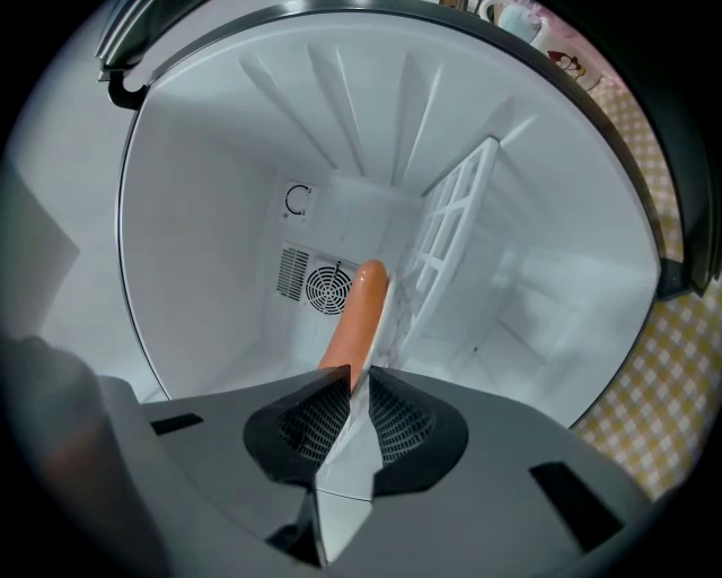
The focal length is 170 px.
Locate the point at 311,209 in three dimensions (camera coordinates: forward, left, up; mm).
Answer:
(239, 75, 112)

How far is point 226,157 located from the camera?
0.416 ft

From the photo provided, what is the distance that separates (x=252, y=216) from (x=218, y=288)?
112 mm

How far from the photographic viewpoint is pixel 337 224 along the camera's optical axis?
240mm

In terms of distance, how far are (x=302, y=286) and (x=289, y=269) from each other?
0.120ft

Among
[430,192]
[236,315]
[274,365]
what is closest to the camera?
[430,192]

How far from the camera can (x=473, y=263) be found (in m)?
0.229

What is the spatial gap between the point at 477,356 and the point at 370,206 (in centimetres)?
27.6

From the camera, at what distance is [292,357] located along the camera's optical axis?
0.320m

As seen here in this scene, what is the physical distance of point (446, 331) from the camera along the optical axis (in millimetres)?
267

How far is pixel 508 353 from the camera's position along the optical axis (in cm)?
16.8

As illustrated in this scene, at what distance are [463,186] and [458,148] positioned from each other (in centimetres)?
2.4

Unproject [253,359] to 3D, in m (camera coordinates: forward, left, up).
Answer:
(0.280, 0.208, -0.145)

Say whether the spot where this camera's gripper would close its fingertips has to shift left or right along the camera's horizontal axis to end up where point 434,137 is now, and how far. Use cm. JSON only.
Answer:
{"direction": "right", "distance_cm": 4.9}

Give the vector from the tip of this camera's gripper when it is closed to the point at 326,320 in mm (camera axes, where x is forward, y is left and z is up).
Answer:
(185, 54, -10)

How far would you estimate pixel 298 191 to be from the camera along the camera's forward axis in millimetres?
232

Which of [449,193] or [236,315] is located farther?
[236,315]

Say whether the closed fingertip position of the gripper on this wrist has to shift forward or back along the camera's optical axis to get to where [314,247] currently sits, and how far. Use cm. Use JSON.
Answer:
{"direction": "forward", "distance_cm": 15.0}

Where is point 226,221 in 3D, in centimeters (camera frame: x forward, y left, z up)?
(17.0, 16.7, 7.7)

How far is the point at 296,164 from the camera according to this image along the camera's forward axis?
0.640 ft

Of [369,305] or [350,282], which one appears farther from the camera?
[350,282]

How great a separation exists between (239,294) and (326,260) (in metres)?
0.154

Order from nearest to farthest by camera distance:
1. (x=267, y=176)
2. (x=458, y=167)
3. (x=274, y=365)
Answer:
(x=458, y=167), (x=267, y=176), (x=274, y=365)

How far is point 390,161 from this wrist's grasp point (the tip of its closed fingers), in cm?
16.6

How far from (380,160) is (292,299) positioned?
9.89 inches

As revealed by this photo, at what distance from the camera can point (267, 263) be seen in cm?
27.4

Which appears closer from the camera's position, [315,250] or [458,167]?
[458,167]
